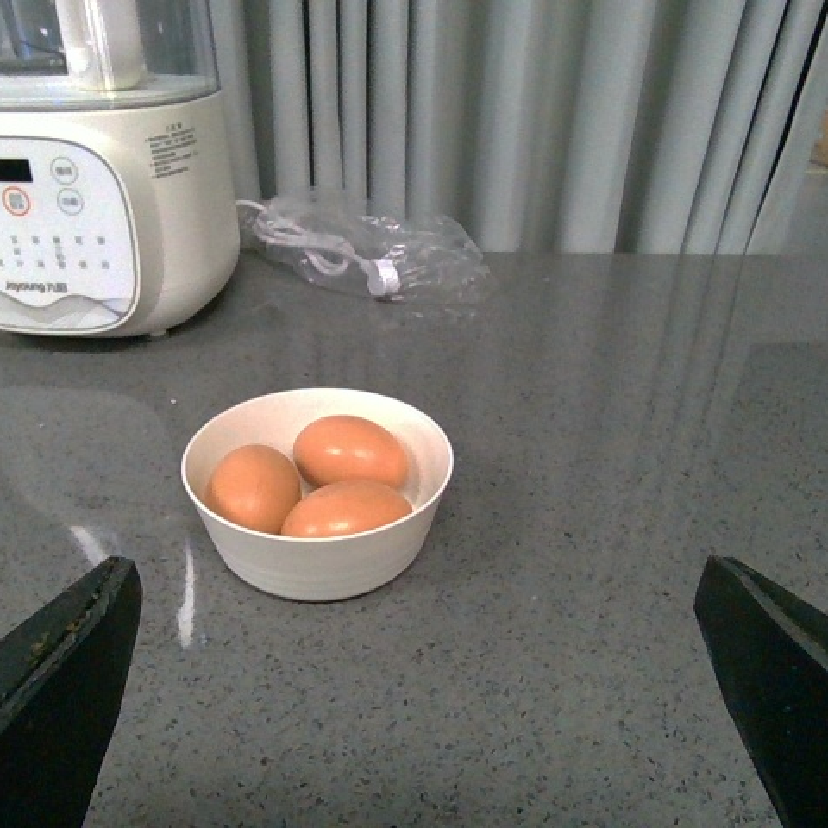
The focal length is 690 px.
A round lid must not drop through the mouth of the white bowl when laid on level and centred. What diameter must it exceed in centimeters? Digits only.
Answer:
10.9
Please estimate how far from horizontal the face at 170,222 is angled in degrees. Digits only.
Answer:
90
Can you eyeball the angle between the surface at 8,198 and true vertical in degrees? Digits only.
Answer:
1
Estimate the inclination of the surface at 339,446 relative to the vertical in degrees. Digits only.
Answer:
60
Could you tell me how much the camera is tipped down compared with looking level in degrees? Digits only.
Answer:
30
